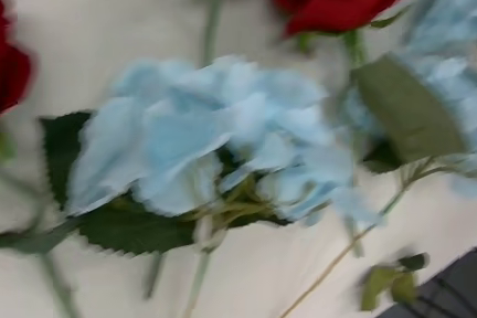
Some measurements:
- the dark green leaf seen at (415, 122) overall length (centimetres): 6.9
